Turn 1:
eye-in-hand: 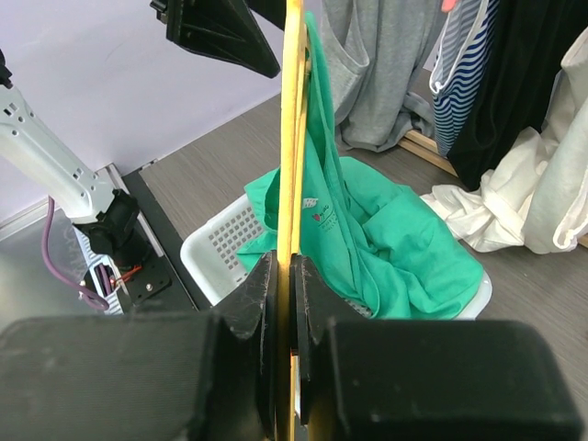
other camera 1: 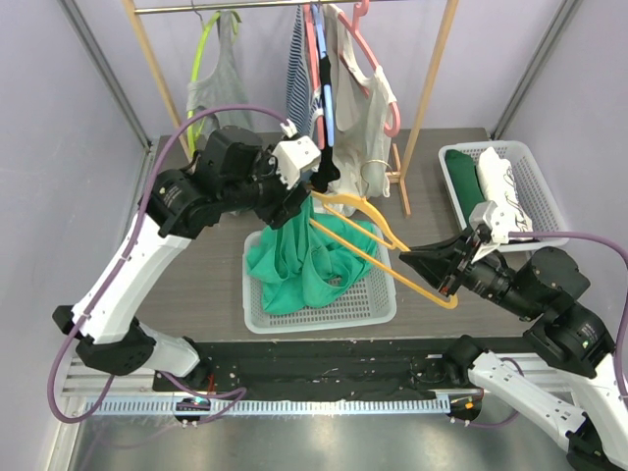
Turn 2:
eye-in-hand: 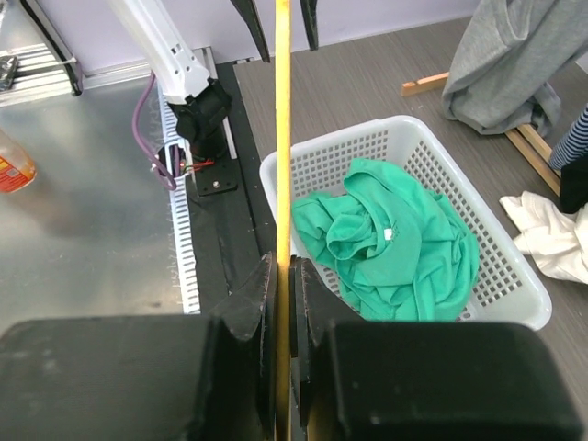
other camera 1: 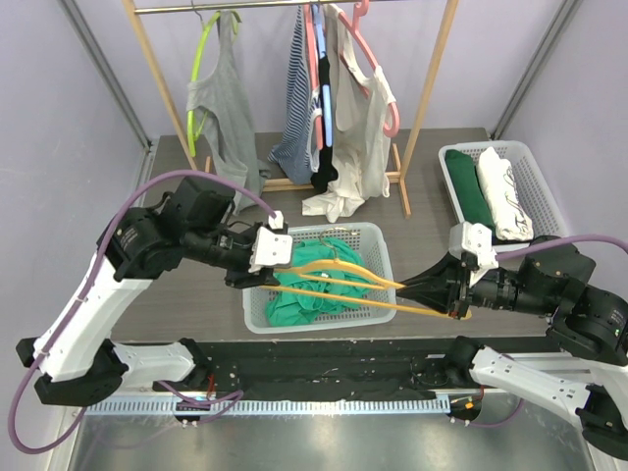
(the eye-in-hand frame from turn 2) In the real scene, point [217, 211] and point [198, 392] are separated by 58 cm, point to point.
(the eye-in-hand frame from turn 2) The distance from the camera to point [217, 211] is 60 cm.
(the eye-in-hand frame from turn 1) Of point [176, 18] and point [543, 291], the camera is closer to point [176, 18].
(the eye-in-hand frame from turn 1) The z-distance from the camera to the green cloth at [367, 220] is 48 cm.
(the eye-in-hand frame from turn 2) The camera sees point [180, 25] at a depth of 77 cm.
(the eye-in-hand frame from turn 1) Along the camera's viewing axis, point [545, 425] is 3 cm out.
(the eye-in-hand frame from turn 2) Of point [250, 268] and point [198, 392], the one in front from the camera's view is point [198, 392].
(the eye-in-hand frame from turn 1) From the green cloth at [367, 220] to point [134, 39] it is 61 cm.
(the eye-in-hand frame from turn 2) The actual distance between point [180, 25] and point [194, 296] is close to 59 cm.
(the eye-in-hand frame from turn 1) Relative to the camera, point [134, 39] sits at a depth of 72 cm.
